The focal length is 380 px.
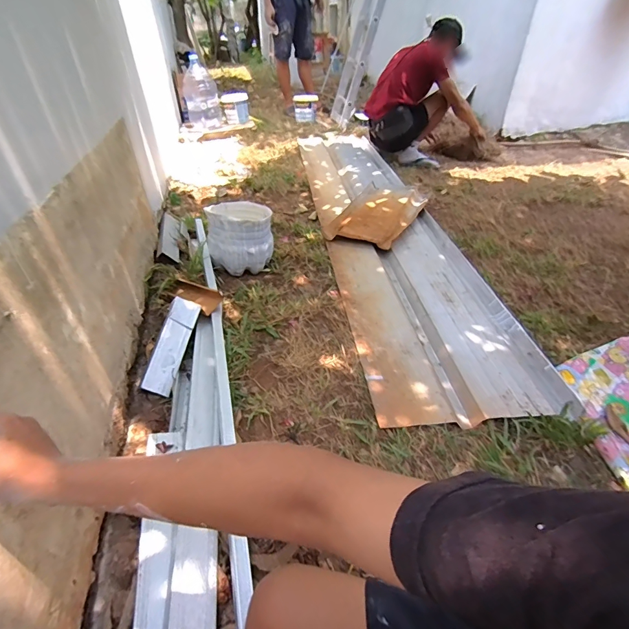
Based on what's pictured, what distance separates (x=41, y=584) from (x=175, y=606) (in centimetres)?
18.6

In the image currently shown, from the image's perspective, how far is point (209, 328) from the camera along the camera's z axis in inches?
42.06

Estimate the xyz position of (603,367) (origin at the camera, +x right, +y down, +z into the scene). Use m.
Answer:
(0.766, 0.140, 1.028)

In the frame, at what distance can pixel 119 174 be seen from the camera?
3.515ft

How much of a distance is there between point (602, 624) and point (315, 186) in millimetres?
2095

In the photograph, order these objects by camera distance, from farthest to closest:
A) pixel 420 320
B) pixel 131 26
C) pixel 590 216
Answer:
pixel 131 26
pixel 590 216
pixel 420 320

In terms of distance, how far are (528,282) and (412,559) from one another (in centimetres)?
135.9

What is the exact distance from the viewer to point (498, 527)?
195 millimetres

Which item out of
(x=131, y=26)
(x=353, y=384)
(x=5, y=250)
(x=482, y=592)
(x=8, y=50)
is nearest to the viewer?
(x=482, y=592)

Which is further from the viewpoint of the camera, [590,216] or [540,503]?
[590,216]

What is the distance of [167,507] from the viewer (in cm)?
30.4

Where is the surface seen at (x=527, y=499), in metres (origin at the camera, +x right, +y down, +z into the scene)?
(0.109, 0.095, 0.197)

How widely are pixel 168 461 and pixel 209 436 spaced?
1.684 ft

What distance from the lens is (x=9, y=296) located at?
0.492m

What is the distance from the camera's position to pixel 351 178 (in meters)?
2.111

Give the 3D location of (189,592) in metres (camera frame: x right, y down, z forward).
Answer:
(-0.194, 0.429, 0.574)

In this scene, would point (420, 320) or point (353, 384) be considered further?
point (420, 320)

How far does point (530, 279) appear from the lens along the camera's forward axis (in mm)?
1366

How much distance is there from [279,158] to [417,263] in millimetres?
1421

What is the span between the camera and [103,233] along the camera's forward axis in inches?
35.01

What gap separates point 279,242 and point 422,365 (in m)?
0.869

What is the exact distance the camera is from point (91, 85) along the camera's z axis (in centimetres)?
95.9

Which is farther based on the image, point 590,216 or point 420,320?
point 590,216
